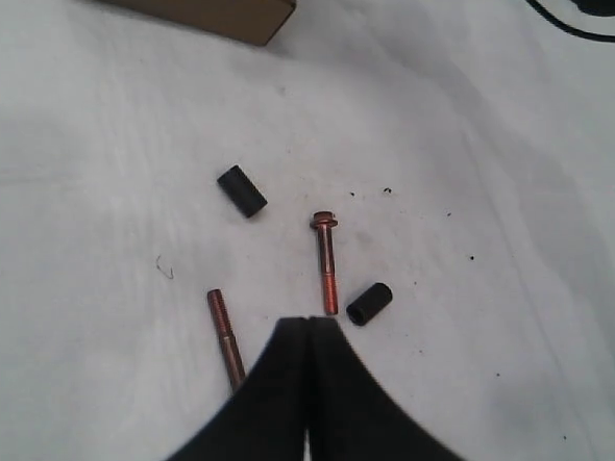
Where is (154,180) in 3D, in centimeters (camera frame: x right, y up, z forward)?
(-9.8, 3.2, 32.9)

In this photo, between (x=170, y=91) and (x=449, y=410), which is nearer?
(x=170, y=91)

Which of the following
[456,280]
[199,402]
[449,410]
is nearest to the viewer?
[199,402]

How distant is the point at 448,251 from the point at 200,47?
0.27m

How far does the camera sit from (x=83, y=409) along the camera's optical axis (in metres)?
0.27

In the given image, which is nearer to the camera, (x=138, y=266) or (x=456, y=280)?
(x=138, y=266)

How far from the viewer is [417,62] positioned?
0.52 meters

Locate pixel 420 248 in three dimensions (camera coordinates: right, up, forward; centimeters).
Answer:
(9.6, -1.5, 43.8)

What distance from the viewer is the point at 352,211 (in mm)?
411

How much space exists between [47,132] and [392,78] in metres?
0.31

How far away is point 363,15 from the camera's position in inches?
19.56

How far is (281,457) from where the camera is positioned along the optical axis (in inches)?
2.60

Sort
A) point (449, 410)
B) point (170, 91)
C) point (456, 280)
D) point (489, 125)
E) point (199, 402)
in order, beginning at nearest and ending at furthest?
point (199, 402)
point (170, 91)
point (449, 410)
point (456, 280)
point (489, 125)

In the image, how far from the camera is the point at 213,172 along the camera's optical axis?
0.35 meters

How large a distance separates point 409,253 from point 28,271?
27.9cm

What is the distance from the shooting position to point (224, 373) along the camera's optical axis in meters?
0.31

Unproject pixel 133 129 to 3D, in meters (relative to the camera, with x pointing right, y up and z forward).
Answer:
(-0.112, 0.066, 0.332)

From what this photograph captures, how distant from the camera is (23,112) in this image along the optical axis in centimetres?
29.9

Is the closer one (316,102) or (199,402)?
(199,402)

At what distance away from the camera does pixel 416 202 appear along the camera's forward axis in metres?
0.45

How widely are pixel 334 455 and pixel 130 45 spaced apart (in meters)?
0.34

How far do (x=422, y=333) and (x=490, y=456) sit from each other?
0.10 meters

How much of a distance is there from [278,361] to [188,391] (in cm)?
22.6
